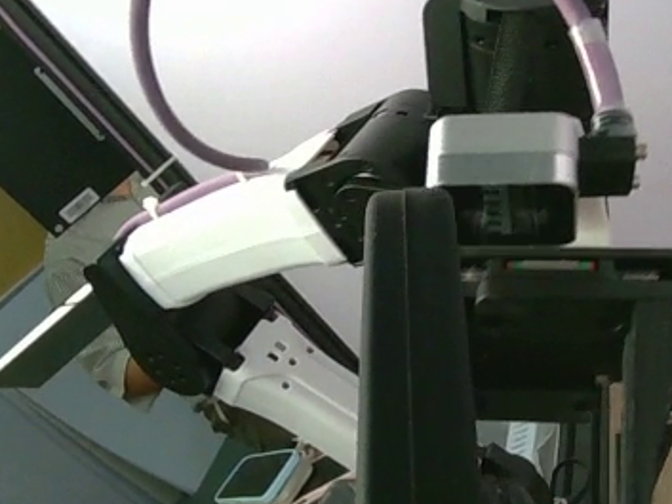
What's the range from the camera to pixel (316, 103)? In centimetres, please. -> Around 76.3 cm.
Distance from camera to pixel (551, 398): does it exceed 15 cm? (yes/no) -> yes
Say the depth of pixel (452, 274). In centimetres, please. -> About 9.1 cm.
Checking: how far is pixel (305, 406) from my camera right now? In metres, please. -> Somewhere near 0.529 m.
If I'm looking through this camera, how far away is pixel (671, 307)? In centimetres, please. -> Around 22.4 cm.
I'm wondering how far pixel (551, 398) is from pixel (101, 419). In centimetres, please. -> Just about 341.7 cm.
